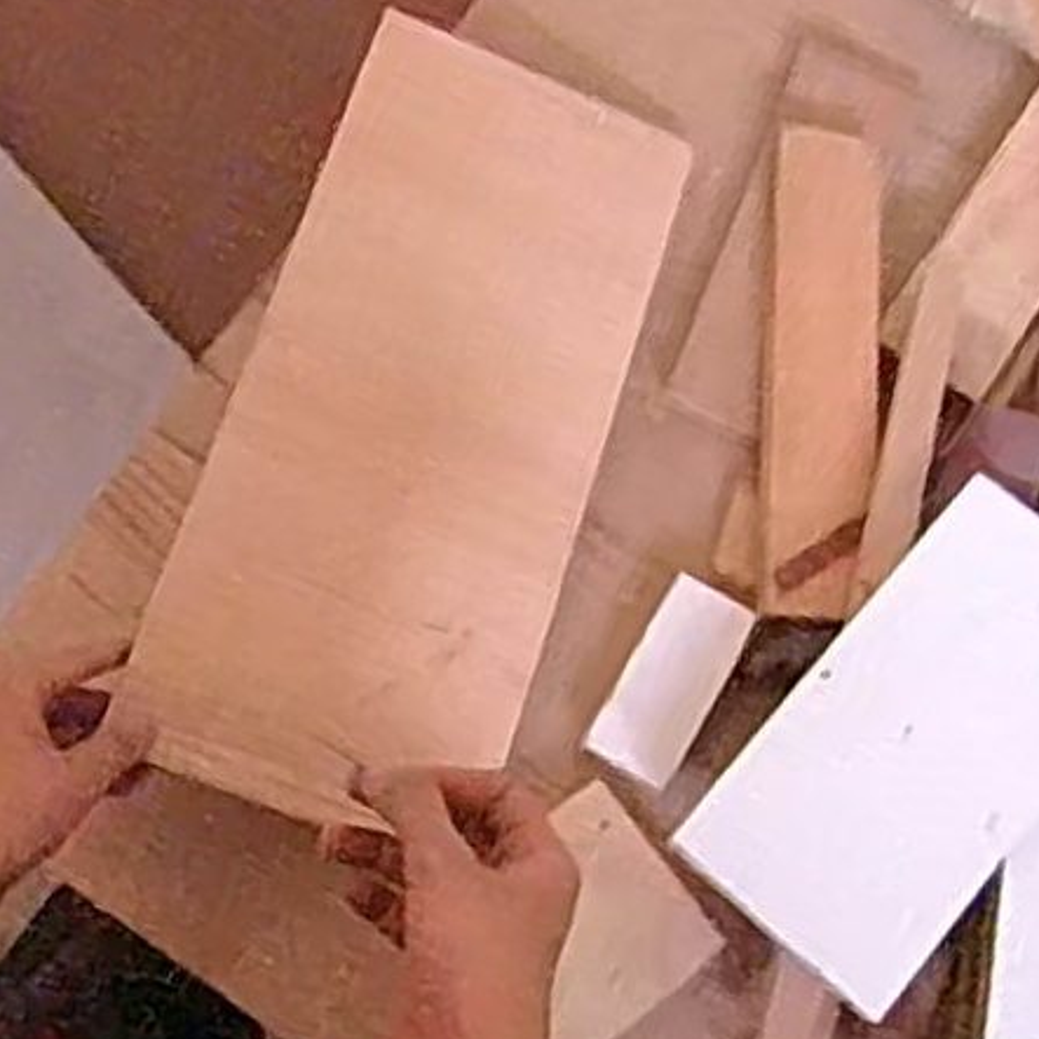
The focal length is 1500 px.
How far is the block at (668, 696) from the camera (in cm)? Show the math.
Endpoints: (722, 592), (619, 773)
Actual size ≈ 9.9 cm
Size in the image = √((722 - 619)² + (773 - 592)²) = 208 px
Depth = focal length · actual size / size in the image = 1500 · 9.9 / 208 = 71.4 cm
